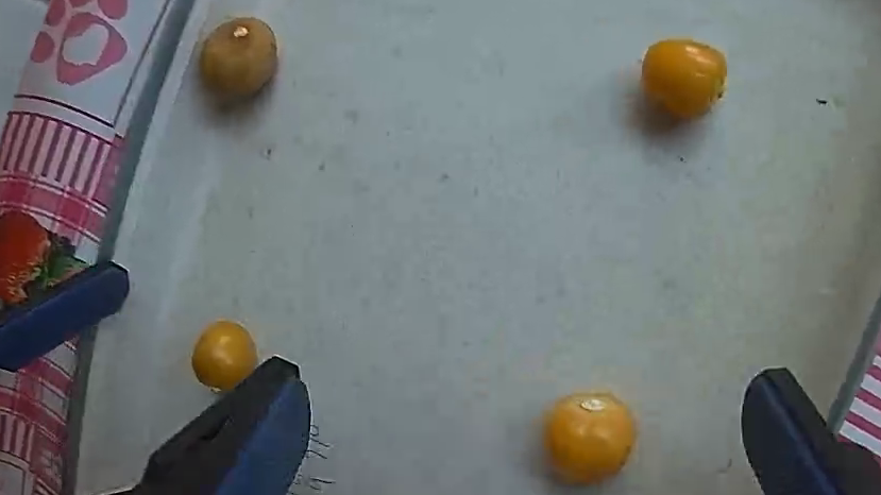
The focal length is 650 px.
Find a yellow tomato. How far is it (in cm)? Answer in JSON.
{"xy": [590, 428], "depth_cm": 15.1}
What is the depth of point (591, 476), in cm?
15.3
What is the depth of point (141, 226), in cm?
19.6
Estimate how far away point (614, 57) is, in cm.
17.0
